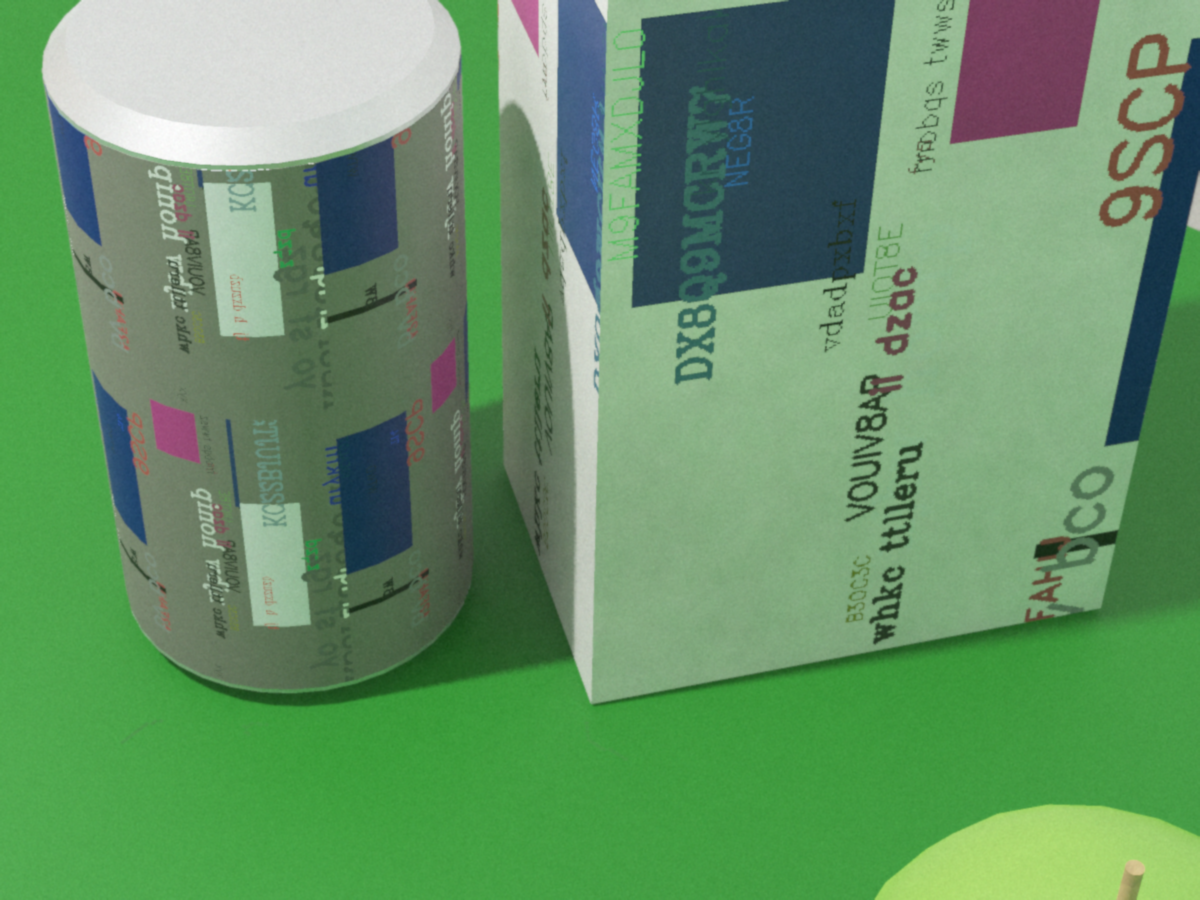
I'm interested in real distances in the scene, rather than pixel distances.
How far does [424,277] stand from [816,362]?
0.217ft

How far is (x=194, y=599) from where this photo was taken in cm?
40.3

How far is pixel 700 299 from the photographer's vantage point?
36.3cm

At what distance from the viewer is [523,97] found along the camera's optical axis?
390 mm

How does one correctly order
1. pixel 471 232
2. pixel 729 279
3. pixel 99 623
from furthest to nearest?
pixel 471 232
pixel 99 623
pixel 729 279

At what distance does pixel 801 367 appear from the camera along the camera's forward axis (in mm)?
378

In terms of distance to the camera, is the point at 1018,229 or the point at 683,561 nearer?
the point at 1018,229

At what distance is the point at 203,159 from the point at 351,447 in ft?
0.202

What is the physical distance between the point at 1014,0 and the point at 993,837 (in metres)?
0.124

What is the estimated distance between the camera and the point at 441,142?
0.361 metres

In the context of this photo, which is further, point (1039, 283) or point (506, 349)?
point (506, 349)

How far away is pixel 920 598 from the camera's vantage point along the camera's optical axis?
42.3cm

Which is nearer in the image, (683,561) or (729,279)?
(729,279)

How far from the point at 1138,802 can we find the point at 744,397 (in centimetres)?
10.3

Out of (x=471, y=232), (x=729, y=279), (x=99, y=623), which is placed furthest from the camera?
(x=471, y=232)

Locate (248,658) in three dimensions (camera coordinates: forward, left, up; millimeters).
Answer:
(409, 63, -37)

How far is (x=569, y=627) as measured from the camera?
42.6cm

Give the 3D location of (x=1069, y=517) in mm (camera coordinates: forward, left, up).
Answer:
(420, -86, -12)

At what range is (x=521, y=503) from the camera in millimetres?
455

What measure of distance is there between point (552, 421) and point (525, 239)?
0.108ft

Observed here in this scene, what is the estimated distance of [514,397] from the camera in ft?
1.456

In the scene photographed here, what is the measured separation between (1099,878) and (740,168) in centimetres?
11.8

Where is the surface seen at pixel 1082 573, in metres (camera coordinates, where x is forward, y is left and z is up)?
(0.431, -0.091, -0.023)
